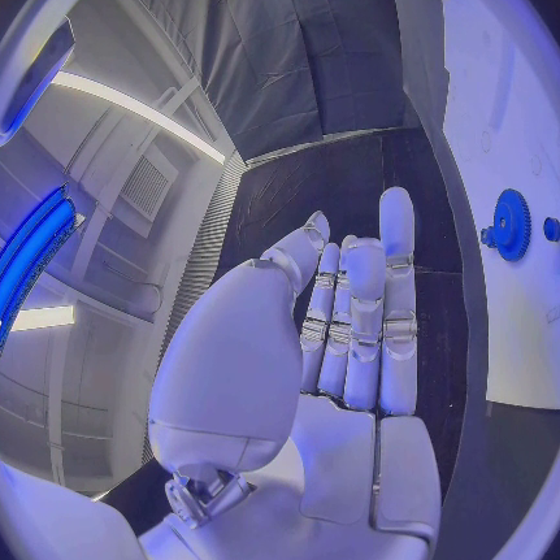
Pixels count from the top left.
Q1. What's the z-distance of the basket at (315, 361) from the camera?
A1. No basket in view, so I can't say.

